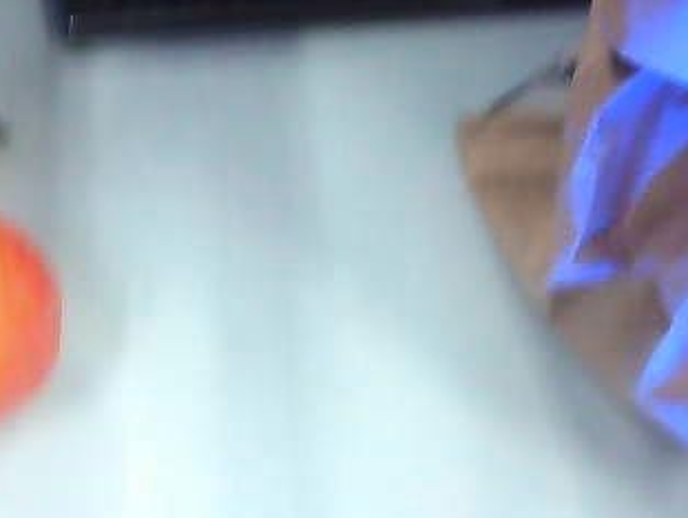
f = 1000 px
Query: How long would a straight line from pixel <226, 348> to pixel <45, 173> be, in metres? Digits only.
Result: 0.107
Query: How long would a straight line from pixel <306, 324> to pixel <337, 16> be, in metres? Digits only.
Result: 0.161
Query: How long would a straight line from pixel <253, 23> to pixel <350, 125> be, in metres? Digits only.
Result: 0.067
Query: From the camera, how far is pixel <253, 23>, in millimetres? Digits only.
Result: 469
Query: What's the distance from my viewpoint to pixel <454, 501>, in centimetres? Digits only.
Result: 39.9
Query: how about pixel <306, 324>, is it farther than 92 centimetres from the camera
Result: no
